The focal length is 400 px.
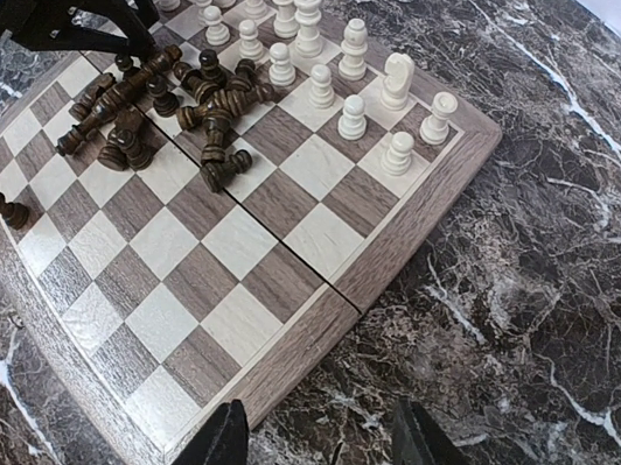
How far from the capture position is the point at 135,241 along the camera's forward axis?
205 millimetres

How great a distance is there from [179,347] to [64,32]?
190 mm

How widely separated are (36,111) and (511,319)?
1.146 feet

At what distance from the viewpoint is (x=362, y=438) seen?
19.4cm

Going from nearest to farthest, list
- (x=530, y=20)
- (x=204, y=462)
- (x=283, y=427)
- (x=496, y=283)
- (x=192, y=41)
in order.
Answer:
(x=204, y=462) → (x=283, y=427) → (x=496, y=283) → (x=192, y=41) → (x=530, y=20)

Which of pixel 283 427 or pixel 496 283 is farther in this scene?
pixel 496 283

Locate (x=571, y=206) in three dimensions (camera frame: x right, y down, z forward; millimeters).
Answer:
(176, -16, 231)

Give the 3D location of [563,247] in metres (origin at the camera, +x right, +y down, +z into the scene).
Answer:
(0.162, 0.011, 0.222)

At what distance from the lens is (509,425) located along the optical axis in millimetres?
191

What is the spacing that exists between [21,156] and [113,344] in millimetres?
153

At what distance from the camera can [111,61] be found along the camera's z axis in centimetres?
24.8

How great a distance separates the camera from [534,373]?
0.200 metres

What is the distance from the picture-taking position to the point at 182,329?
0.190 m

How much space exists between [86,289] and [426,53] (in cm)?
28.0

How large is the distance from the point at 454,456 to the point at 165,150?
21.2cm

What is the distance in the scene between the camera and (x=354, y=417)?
19.8 centimetres

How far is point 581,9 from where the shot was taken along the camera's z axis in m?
0.296

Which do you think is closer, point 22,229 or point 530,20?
point 22,229

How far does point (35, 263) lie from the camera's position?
0.202m

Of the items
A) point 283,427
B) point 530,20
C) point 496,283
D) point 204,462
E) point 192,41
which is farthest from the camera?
point 530,20

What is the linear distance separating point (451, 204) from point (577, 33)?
0.255 m

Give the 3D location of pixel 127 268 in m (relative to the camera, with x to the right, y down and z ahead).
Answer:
(-0.098, 0.020, 0.200)

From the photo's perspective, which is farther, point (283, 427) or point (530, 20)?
point (530, 20)
